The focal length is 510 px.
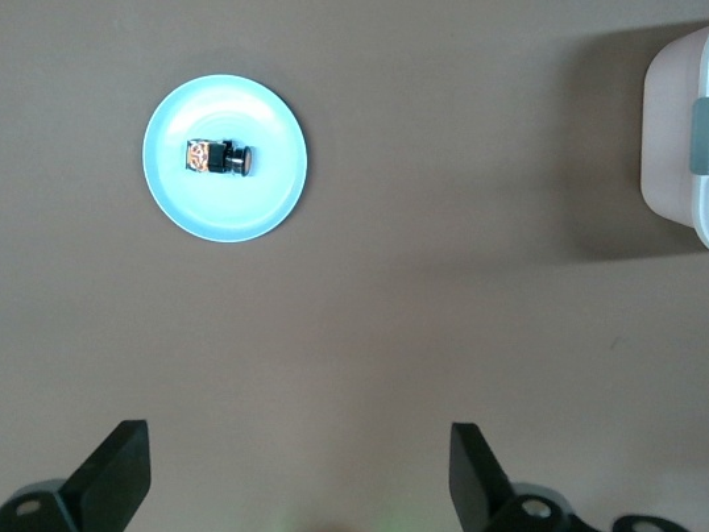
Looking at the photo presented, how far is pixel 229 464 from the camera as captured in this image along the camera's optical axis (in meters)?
0.680

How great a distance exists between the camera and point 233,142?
56.9cm

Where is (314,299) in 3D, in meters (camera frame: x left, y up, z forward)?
(0.050, -0.041, 0.624)

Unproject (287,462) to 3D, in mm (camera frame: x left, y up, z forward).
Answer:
(89, -263, 680)

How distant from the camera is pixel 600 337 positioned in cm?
64.3

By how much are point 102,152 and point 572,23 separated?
0.542 meters

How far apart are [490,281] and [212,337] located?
349 millimetres

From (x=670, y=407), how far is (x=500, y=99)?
450mm

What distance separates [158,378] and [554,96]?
583 mm

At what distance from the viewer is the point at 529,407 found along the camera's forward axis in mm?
666

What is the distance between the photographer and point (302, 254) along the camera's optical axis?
609mm

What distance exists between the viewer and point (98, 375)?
64.5 cm

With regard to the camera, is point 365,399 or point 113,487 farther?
point 365,399

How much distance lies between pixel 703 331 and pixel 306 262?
0.493m

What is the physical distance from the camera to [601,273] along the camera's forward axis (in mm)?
622

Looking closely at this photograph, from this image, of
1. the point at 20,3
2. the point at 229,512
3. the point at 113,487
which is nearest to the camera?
the point at 113,487

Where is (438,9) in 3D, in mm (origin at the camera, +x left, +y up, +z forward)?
(-89, 275, 544)

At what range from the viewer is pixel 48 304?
0.619 meters

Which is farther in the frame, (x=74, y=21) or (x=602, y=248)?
(x=602, y=248)

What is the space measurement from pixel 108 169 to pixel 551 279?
1.771ft

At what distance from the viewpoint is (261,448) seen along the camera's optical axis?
0.675 meters

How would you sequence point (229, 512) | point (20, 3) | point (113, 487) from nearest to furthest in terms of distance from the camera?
1. point (113, 487)
2. point (20, 3)
3. point (229, 512)

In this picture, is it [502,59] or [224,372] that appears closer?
[502,59]
